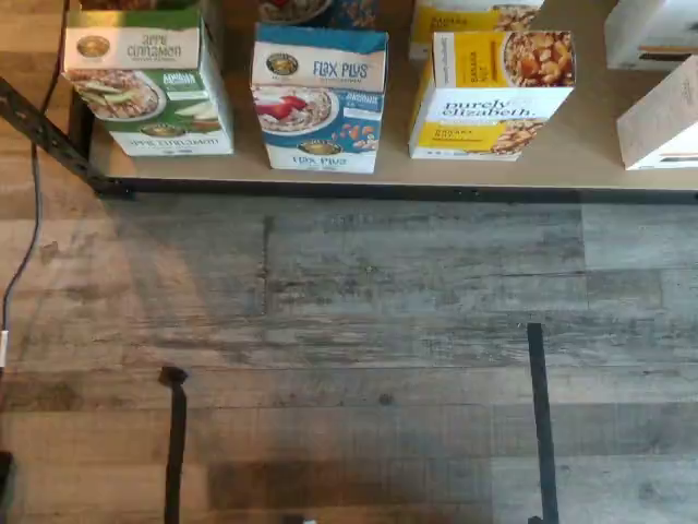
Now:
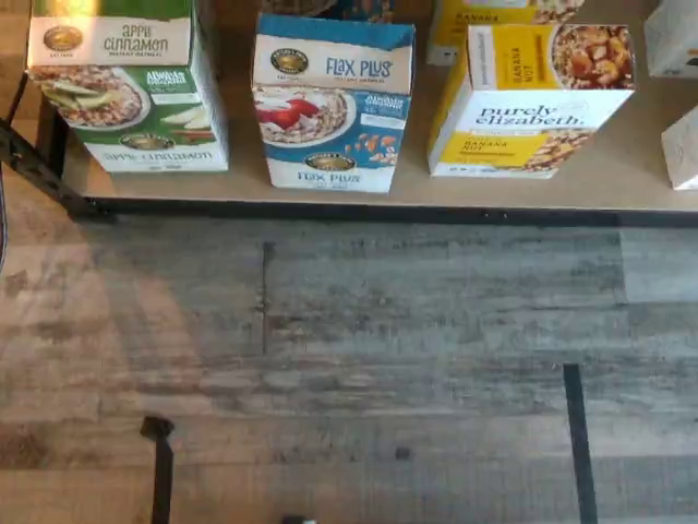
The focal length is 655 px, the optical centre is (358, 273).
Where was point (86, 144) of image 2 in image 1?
[111, 133]
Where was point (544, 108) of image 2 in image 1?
[499, 102]
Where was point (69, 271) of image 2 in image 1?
[95, 242]
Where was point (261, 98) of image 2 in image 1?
[258, 96]
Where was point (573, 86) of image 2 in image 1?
[521, 84]
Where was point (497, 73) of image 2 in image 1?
[457, 74]
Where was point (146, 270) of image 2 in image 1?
[162, 241]
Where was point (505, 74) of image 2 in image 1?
[464, 75]
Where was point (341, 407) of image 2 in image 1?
[333, 360]
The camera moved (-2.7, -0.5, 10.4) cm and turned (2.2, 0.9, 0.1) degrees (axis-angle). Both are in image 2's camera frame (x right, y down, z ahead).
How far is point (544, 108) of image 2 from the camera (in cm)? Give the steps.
In image 1: (499, 102)
Lens distortion: small
Without the rotation = (499, 102) rotated by (-2.2, -0.9, -0.1) degrees = (487, 129)
Parallax in x = 487 − 544 = -57 px
Pixels from centre = 487 − 358 = 129 px
Depth = (focal length × move right − pixels from centre × move ahead) / parallax = (655 × (-2.7) − 129 × 10.4) / (-57) = (-1768.5 − 1341.6) / (-57) = -3110.1 / (-57) = 54.6 cm
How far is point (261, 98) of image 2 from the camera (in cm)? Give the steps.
In image 1: (258, 96)
Lens distortion: small
Without the rotation = (258, 96) rotated by (-2.2, -0.9, -0.1) degrees = (248, 122)
Parallax in y = 122 − 98 = 24 px
Pixels from centre = 122 − 273 = -151 px
Depth = (focal length × move down − pixels from centre × move ahead) / parallax = (655 × (-0.5) − (-151) × 10.4) / 24 = (-327.5 − (-1570.4)) / 24 = 1242.9 / 24 = 51.8 cm
